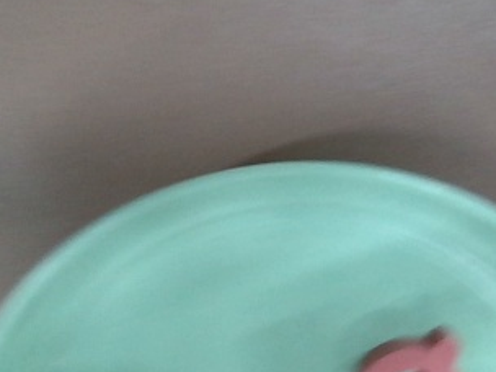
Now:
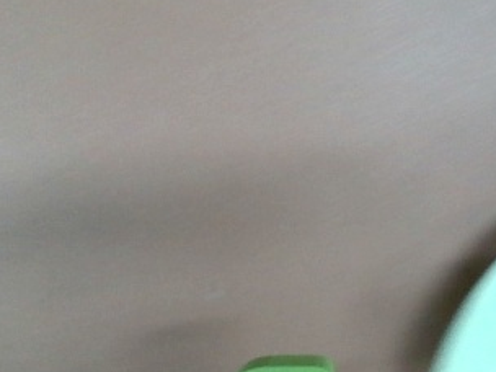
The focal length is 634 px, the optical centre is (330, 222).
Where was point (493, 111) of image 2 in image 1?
out of view
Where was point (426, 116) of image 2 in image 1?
out of view
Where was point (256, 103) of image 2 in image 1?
out of view
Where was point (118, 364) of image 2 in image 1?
out of view
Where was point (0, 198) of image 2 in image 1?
out of view
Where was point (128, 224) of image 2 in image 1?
out of view
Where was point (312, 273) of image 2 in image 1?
out of view
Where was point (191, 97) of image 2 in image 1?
out of view
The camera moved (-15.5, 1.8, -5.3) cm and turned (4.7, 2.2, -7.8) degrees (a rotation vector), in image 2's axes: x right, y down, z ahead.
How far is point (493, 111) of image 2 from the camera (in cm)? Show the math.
Match in image 1: out of view, so can't triangulate
Depth ~ 22.8 cm
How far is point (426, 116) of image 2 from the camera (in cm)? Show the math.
Match in image 1: out of view, so can't triangulate
Depth ~ 22.8 cm
